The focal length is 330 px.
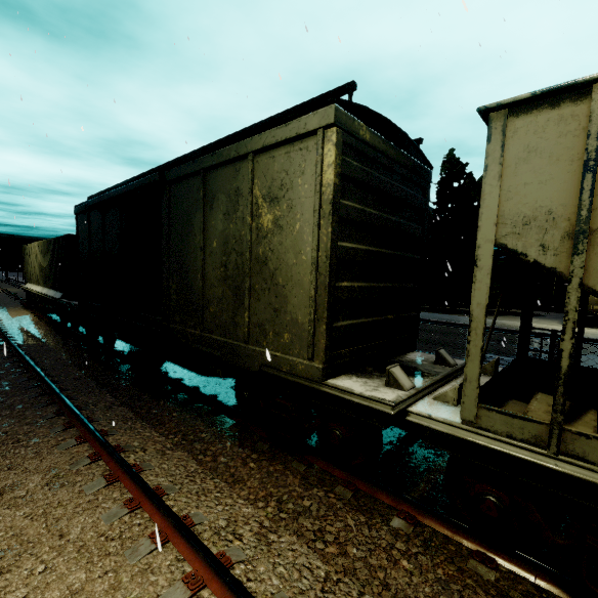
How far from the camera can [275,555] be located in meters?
3.27

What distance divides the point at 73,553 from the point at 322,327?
3.49 meters

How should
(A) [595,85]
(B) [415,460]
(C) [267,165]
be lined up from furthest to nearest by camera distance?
(B) [415,460] > (C) [267,165] > (A) [595,85]

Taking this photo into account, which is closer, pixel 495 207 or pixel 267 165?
pixel 495 207

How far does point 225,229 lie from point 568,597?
5.90 m

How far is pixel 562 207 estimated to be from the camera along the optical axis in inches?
104

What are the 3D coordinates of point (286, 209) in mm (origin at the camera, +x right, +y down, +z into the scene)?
(-186, -1240, 4577)

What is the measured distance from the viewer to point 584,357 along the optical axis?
1467cm

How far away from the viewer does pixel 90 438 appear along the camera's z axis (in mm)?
5117

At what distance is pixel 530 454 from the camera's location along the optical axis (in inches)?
110

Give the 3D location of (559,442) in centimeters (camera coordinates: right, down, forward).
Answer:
(207, 115, 263)

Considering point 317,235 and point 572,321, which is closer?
point 572,321

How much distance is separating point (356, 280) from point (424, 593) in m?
3.45

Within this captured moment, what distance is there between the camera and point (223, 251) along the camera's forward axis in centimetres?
558

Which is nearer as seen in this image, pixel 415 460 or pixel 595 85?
pixel 595 85

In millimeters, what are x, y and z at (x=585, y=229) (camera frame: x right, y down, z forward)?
(2134, -516, 2520)

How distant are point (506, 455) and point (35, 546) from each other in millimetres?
4644

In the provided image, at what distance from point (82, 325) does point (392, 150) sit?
454 inches

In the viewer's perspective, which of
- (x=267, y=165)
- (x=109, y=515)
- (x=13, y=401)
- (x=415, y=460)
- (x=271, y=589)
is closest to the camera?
(x=271, y=589)

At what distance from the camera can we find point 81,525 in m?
3.45

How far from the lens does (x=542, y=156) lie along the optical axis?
8.93 ft

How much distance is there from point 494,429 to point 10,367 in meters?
11.3

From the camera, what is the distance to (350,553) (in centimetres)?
335
